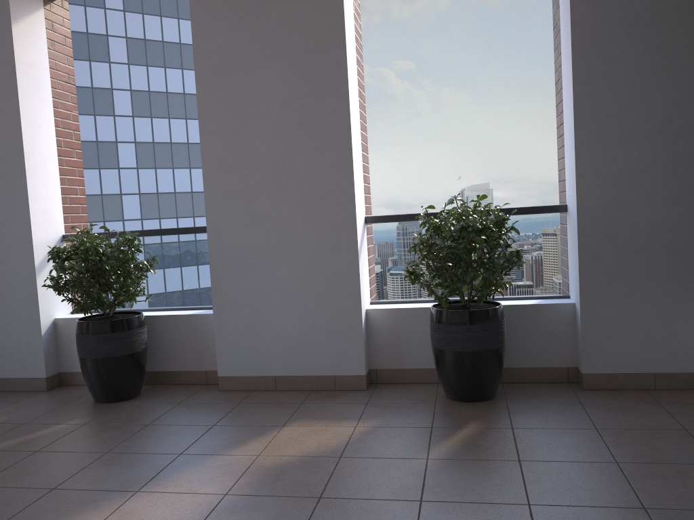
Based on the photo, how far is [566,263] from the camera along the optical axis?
3855 millimetres

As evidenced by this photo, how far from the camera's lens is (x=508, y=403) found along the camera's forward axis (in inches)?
134

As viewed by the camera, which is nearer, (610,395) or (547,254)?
(610,395)

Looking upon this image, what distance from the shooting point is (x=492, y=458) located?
2.67 metres

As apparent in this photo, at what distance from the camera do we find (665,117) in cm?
336

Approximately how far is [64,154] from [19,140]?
0.44 m

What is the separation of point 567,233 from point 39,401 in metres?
3.64

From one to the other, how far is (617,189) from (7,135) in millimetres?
3992

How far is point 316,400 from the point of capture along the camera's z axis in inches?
145

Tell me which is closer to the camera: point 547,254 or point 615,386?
point 615,386

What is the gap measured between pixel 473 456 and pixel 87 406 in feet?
8.21

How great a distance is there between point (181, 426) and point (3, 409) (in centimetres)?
142

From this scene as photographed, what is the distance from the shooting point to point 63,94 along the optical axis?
4.59 metres

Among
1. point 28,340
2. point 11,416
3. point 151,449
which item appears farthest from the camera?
point 28,340

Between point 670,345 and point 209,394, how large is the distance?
2.83m

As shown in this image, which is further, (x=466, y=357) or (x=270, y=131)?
(x=270, y=131)

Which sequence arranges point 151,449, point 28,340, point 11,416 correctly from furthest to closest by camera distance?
point 28,340 → point 11,416 → point 151,449

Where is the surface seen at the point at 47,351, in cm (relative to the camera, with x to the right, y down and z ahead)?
(-214, 66, 429)

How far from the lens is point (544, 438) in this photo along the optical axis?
9.39ft

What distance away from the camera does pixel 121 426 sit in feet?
11.2

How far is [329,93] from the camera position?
12.2 ft

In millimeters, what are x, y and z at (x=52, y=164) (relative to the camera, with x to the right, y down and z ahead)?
(-2172, -707, 4434)

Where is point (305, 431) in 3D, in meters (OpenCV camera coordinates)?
(-0.21, 0.90, 3.15)
